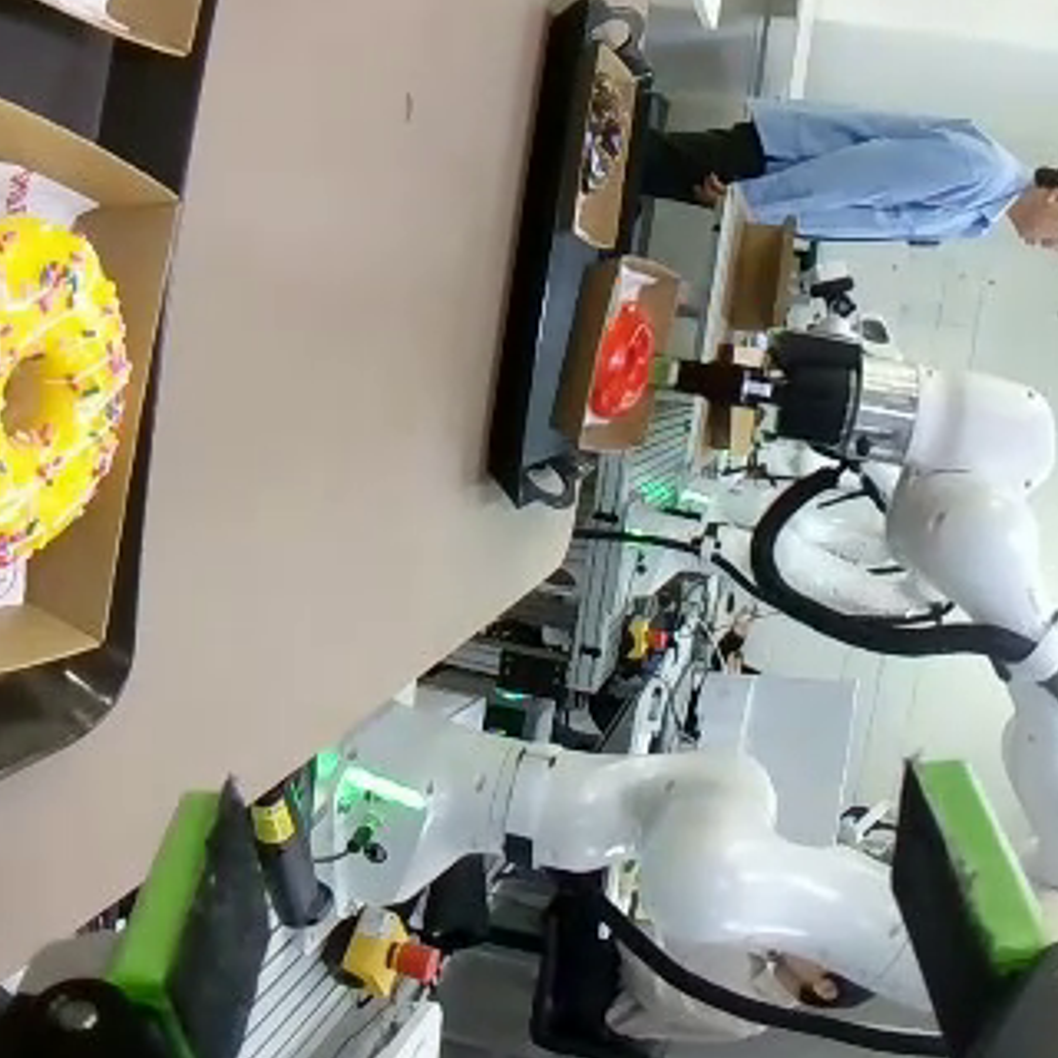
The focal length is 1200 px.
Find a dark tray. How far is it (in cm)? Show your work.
Pixel: (537, 464)
Opposite edges: (537, 500), (612, 7)
Span in the image = √((612 - 537)² + (500 - 7)²) = 499 px
True span ≈ 39.6 cm
Depth = focal length × true span / span in the image = 1200 × 39.6 / 499 = 95.2 cm
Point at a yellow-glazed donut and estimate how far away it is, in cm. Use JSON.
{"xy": [14, 292], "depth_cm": 28.3}
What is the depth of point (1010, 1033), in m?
0.081
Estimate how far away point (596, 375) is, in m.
0.922
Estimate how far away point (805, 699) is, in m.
2.780
